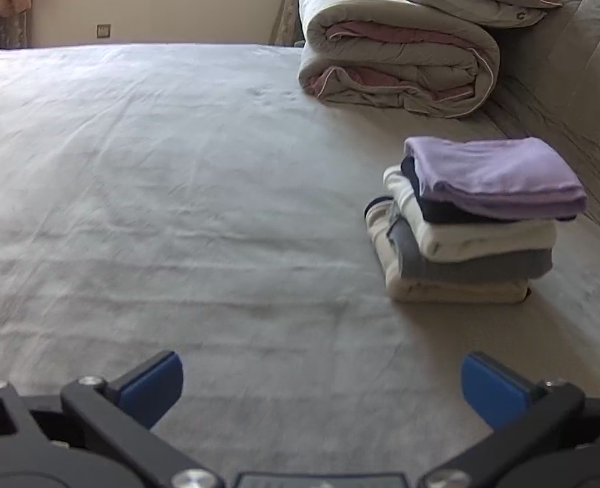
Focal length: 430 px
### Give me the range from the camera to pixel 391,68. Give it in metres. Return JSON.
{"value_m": 0.99}

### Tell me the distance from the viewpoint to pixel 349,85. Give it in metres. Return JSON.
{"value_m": 0.99}

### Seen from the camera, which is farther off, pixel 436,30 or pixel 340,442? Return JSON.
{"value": "pixel 436,30"}

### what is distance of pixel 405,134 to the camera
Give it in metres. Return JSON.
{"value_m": 0.90}

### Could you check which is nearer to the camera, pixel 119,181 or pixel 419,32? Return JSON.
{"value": "pixel 119,181"}

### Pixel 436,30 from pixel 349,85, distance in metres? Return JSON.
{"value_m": 0.26}

